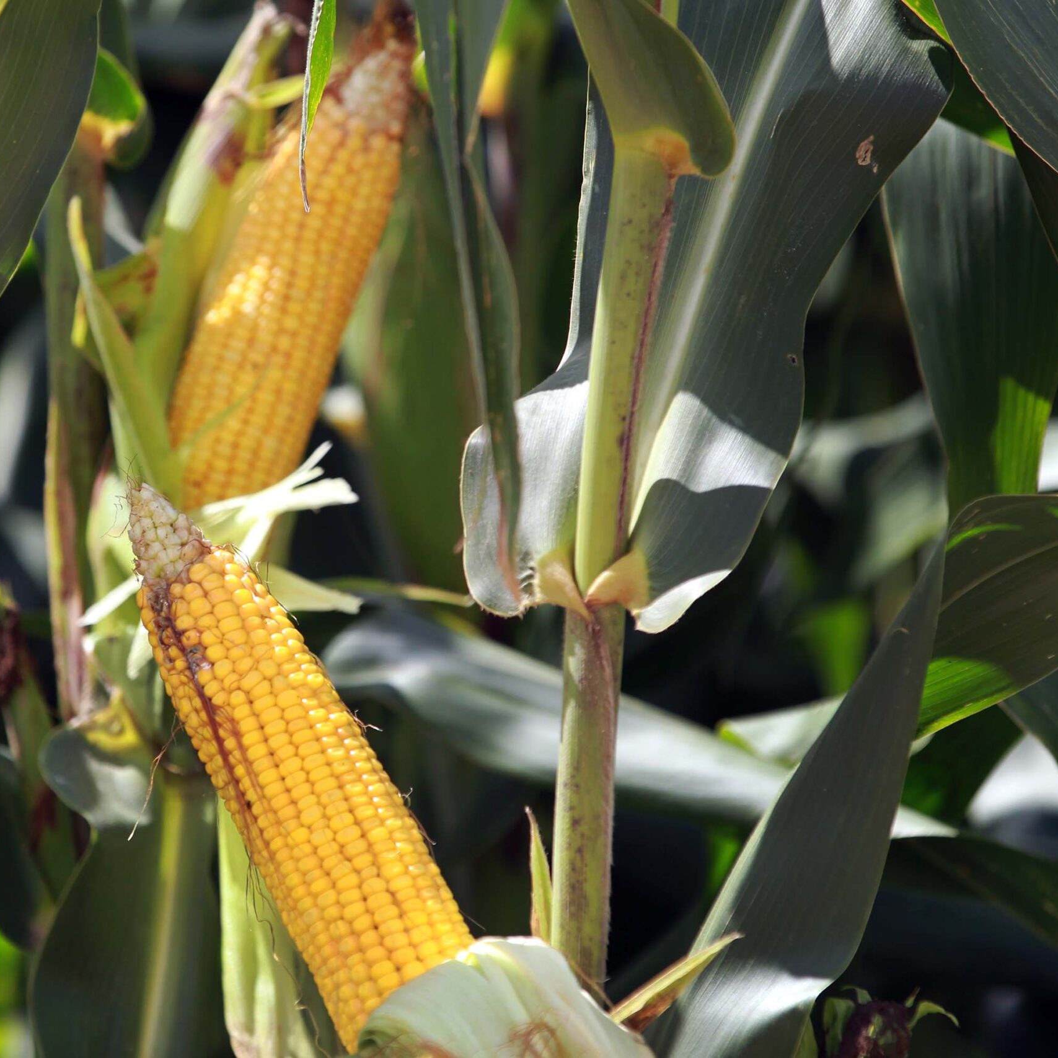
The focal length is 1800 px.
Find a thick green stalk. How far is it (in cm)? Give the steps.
Pixel: (597, 556)
Endpoints: (578, 968), (635, 156)
Size in the image = sqrt((635 - 578)**2 + (968 - 156)**2) = 814 px
Actual size ~ 24.1 cm
Depth = focal length * actual size / size in the image = 1800 * 24.1 / 814 = 53.3 cm
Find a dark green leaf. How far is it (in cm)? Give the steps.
Pixel: (529, 719)
Endpoints: (329, 648), (943, 828)
Size in the image = sqrt((943 - 329)**2 + (828 - 648)**2) = 640 px
Actual size ~ 24.1 cm
Depth = focal length * actual size / size in the image = 1800 * 24.1 / 640 = 67.8 cm
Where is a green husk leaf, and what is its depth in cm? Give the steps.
Pixel: (665, 987)
Endpoints: (618, 1023), (735, 933)
Size in the image = sqrt((735 - 618)**2 + (1023 - 933)**2) = 148 px
Actual size ~ 4.3 cm
Depth = focal length * actual size / size in the image = 1800 * 4.3 / 148 = 52.3 cm
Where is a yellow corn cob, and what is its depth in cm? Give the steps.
Pixel: (294, 771)
Endpoints: (137, 486), (403, 980)
Size in the image = sqrt((403 - 137)**2 + (980 - 486)**2) = 561 px
Actual size ~ 17.1 cm
Depth = focal length * actual size / size in the image = 1800 * 17.1 / 561 = 54.9 cm
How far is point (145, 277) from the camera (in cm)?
72.5
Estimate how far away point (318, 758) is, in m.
0.546
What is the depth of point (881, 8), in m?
0.566
